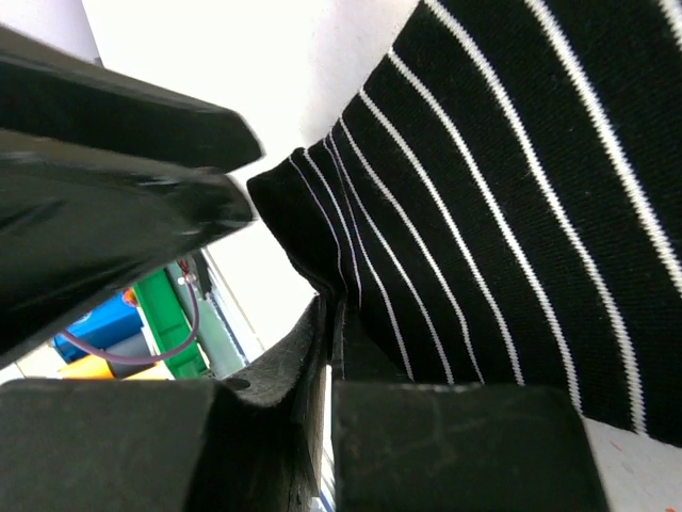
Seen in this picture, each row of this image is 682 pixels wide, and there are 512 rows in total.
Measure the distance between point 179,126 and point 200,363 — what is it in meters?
0.82

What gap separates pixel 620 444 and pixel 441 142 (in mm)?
64

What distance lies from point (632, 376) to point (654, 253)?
0.02m

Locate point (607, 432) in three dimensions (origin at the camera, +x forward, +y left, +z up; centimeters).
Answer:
(7.6, -4.7, -3.3)

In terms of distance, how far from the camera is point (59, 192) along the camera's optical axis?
0.242 feet

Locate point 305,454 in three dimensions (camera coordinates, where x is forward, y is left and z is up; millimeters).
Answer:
(62, 7, -30)

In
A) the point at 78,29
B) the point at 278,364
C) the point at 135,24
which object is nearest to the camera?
the point at 278,364

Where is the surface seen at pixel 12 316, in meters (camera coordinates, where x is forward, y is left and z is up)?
(0.098, 0.080, -0.015)

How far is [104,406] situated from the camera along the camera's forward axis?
0.03 m

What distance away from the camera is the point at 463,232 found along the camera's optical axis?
0.08 metres

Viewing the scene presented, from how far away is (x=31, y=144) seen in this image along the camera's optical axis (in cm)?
7.2

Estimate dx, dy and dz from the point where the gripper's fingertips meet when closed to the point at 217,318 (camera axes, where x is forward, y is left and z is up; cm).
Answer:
(31.7, 14.1, -5.3)

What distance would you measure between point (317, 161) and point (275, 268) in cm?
10.7

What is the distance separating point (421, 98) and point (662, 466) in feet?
0.25

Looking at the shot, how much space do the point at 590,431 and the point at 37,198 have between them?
111 mm

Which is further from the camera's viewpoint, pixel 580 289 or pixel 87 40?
pixel 87 40

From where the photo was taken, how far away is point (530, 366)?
0.08m

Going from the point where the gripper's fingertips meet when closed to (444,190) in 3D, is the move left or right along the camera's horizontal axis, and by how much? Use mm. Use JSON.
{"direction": "right", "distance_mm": 24}

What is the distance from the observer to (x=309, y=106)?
12.3cm

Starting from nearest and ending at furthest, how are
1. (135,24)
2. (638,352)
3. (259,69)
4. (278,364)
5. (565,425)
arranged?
(565,425) → (638,352) → (278,364) → (259,69) → (135,24)

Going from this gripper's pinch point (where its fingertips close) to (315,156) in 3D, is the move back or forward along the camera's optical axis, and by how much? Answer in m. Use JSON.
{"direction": "back", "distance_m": 0.029}

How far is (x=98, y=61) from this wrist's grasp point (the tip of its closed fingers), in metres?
0.61

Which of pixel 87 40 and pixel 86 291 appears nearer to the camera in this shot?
pixel 86 291

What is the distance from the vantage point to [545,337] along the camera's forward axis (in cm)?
7.5

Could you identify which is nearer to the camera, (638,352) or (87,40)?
(638,352)

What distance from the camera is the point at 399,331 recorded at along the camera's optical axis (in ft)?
0.39

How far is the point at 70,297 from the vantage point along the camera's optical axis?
9.6 cm
